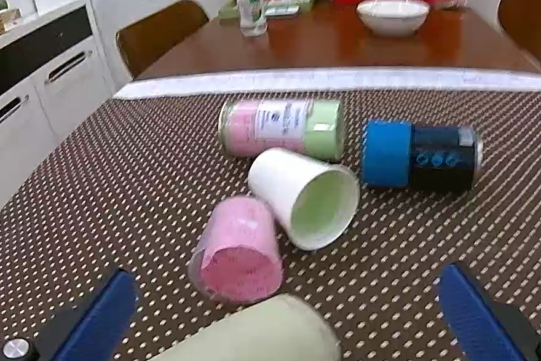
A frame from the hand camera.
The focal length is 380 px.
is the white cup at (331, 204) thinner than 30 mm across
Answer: no
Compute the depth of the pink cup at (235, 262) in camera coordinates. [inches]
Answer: Roughly 10.7 in.
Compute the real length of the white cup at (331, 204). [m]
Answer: Looks like 0.100 m.
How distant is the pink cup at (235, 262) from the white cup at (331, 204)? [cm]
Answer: Close to 11.1 cm.
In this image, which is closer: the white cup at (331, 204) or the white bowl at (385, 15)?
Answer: The white cup is nearer.
